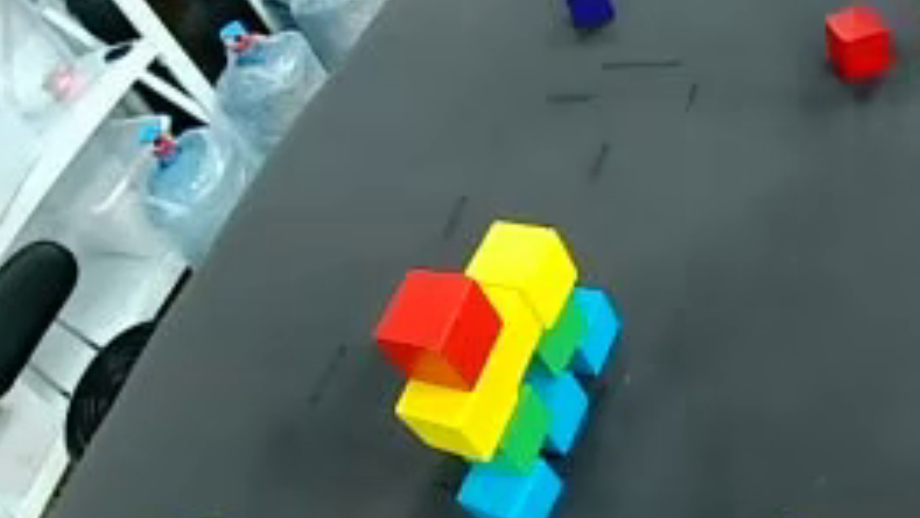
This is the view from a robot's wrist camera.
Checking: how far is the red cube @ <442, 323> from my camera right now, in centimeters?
Close to 25 centimeters.

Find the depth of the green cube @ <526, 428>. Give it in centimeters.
Roughly 29 centimeters.

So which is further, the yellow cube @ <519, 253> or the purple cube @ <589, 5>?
The purple cube is further away.

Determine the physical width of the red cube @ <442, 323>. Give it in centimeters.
Best guess: 4 centimeters.

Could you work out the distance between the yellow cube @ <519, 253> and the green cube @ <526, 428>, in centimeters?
Close to 7 centimeters.

